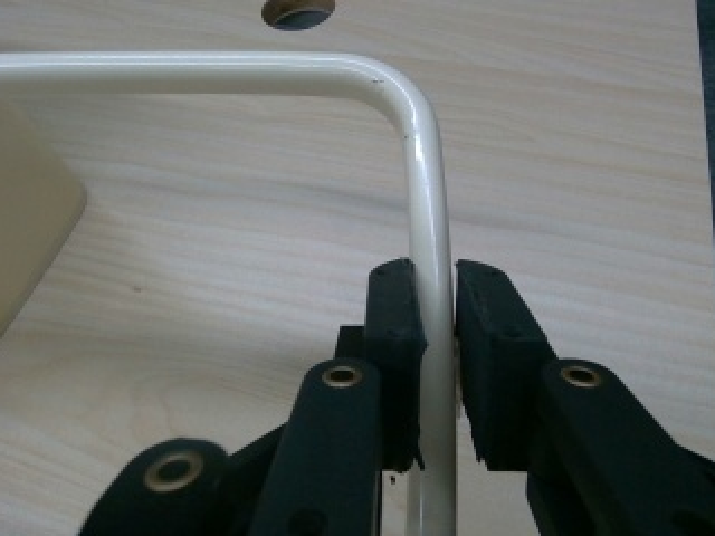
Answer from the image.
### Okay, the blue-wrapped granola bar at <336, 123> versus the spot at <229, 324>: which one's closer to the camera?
I can't answer that: there isn't a blue-wrapped granola bar in the photo.

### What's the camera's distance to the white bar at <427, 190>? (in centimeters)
Approx. 10.1 centimeters

